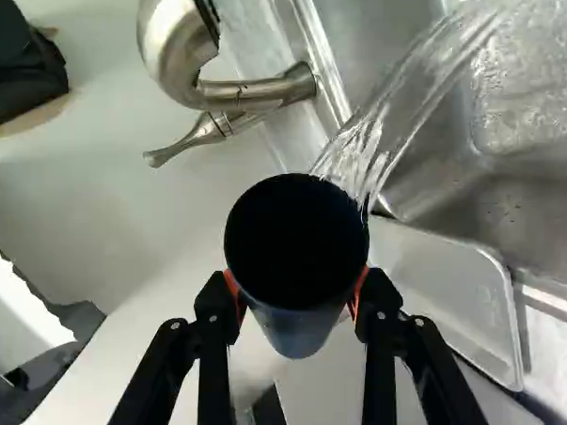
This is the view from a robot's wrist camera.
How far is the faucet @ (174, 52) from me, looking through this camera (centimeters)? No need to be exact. 15
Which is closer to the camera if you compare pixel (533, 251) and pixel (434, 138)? pixel (533, 251)
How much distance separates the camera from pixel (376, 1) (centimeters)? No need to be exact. 31
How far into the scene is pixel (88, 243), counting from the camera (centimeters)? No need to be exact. 41
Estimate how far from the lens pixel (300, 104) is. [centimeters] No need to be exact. 43
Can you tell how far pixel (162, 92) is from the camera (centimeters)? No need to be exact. 40
